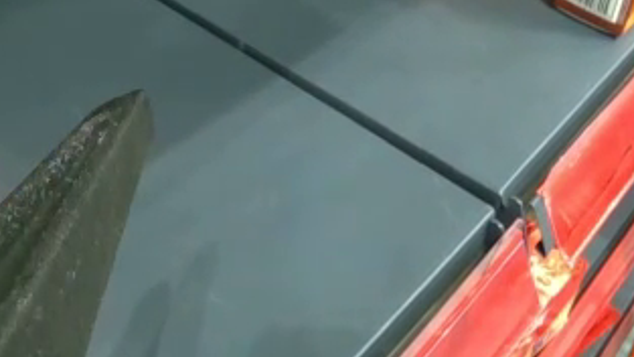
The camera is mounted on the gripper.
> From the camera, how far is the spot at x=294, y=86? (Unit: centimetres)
30.4 cm
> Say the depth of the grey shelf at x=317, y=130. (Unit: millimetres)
285 mm
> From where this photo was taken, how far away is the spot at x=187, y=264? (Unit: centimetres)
24.5 cm
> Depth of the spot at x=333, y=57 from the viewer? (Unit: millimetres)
318 mm
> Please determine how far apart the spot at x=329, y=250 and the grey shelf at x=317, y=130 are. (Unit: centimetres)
6.1 cm
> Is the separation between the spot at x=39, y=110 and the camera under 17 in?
yes
